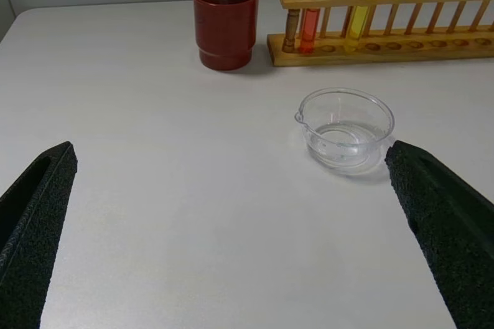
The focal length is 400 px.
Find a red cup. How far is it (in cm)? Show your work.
Position in the image: (221, 43)
Endpoints: (195, 24), (256, 24)
Apparent size = 256 - 195 = 61 px
Physical size ≈ 7.4 cm
Depth = focal length × physical size / apparent size = 400 × 7.4 / 61 = 48.5 cm
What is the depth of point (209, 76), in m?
0.505
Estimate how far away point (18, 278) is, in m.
0.081
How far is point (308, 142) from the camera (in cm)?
40.4
